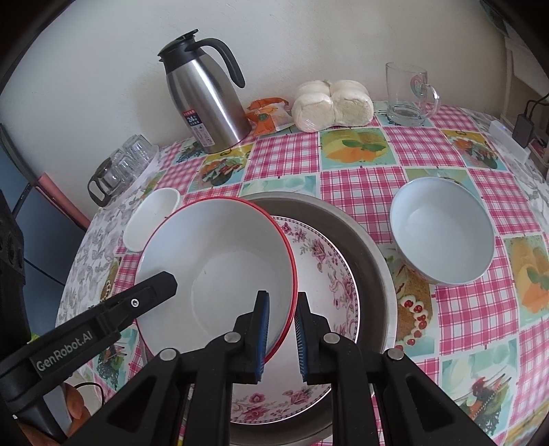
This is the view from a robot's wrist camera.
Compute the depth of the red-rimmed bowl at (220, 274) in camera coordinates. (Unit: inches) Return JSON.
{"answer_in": 6.3}
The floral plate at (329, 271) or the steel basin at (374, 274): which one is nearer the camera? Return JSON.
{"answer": "steel basin"}
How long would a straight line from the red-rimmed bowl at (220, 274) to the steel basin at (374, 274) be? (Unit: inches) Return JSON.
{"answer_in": 4.6}
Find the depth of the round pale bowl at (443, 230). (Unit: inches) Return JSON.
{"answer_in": 6.6}
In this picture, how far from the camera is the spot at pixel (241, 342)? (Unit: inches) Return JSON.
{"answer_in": 2.9}
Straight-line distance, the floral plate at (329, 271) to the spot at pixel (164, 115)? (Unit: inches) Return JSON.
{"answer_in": 25.5}
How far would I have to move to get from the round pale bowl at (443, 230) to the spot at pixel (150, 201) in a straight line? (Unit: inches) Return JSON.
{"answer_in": 15.9}
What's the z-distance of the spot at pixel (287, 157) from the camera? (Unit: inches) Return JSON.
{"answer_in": 12.8}
